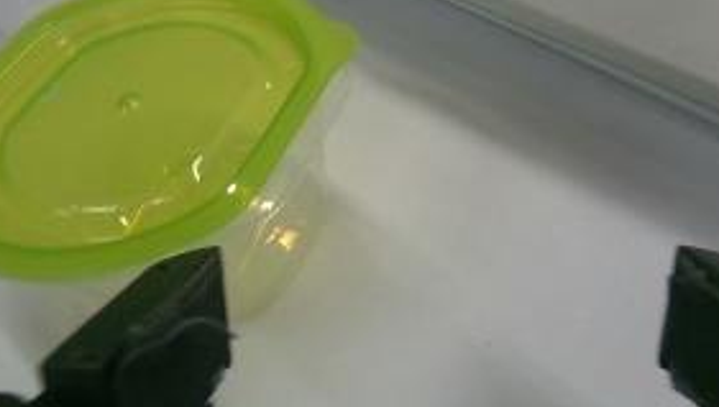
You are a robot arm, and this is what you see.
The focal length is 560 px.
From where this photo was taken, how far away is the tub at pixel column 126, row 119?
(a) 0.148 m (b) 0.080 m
a
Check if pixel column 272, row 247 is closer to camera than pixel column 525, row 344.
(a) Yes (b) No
b
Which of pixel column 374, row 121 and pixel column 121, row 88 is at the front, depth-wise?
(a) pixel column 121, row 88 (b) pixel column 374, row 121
a
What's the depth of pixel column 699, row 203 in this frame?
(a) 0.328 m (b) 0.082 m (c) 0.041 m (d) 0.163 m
d
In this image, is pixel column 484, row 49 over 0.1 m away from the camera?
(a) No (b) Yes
b
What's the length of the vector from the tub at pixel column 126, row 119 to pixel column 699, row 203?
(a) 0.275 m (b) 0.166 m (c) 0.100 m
b
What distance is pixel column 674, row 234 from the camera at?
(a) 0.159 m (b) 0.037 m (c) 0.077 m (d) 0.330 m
a
